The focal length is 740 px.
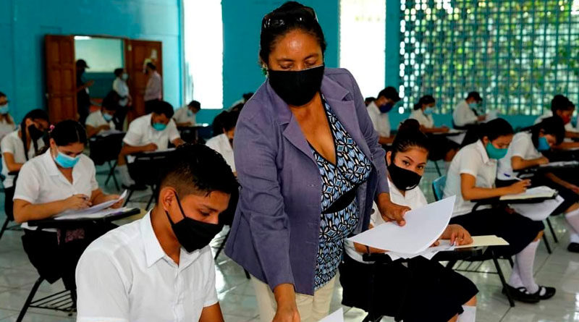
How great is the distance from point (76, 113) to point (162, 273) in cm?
1102

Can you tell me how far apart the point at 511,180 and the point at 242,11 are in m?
10.3

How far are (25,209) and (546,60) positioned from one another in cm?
990

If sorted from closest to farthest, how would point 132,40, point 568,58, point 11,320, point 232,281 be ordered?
point 11,320, point 232,281, point 568,58, point 132,40

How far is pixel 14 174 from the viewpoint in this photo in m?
5.43

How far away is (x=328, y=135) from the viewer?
203cm

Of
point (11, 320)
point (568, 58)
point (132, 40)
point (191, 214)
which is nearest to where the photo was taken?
point (191, 214)

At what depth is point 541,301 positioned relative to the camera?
4309mm

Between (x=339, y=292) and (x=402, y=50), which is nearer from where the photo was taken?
(x=339, y=292)

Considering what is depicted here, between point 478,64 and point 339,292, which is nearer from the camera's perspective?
point 339,292

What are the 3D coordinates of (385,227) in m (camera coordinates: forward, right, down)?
(2.22, 0.29, 0.20)

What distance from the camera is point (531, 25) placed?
11.8 meters

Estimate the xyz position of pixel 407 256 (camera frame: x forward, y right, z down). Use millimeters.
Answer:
(2381, 381, 308)

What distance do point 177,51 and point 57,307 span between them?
470 inches

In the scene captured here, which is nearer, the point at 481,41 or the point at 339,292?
the point at 339,292

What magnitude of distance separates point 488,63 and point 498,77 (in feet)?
0.95

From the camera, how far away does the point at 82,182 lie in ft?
13.2

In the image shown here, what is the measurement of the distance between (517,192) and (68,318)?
8.69ft

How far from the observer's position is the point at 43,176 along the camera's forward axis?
3852 mm

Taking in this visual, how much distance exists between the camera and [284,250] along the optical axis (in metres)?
1.80

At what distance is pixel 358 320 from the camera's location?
3936 millimetres

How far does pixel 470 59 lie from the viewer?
12.2 m

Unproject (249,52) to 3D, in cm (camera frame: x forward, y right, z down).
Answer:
(1452, -79, -213)
